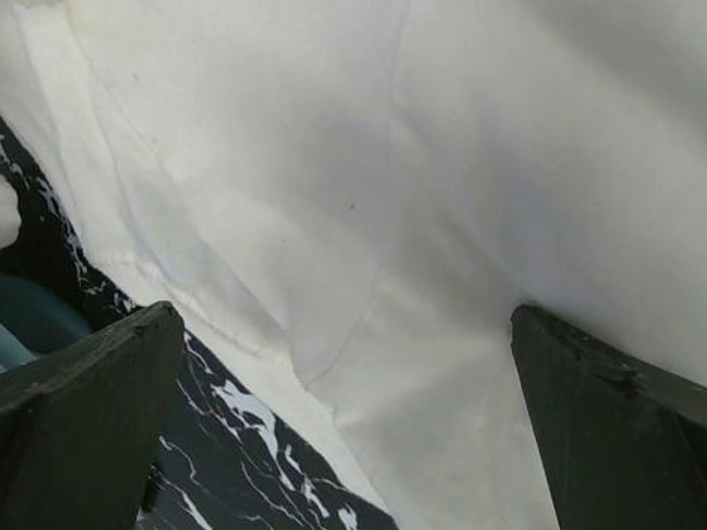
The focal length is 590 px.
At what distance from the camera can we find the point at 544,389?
132 millimetres

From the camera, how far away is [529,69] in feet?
0.392

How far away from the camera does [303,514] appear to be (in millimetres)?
267

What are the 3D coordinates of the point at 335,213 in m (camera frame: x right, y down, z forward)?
(-0.005, -0.014, 0.162)

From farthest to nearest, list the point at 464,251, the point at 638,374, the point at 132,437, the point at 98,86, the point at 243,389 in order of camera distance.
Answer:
the point at 243,389 → the point at 98,86 → the point at 464,251 → the point at 132,437 → the point at 638,374

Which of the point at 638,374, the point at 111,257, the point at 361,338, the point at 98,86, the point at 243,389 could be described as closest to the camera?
the point at 638,374

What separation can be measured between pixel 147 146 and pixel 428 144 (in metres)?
0.102

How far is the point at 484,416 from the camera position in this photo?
0.160 metres

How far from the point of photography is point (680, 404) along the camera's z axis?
3.37 inches

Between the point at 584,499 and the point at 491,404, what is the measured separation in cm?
5.0

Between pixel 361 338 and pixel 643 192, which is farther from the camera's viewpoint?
pixel 361 338

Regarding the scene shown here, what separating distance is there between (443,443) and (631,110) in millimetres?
101

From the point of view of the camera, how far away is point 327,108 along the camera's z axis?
0.496 ft

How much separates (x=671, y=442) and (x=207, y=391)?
0.228 metres

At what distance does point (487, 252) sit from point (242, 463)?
192 mm

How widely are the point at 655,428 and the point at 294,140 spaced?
0.113 m

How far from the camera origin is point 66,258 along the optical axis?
0.314 m

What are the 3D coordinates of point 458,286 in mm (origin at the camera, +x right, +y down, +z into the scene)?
(27, 5, 151)

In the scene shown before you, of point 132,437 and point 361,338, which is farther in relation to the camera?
point 361,338

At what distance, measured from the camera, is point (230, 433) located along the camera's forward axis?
27.9cm

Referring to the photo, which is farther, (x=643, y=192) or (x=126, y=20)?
(x=126, y=20)

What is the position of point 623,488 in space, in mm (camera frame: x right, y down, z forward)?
(43, 36, 94)

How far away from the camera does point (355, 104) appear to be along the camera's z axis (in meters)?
0.146
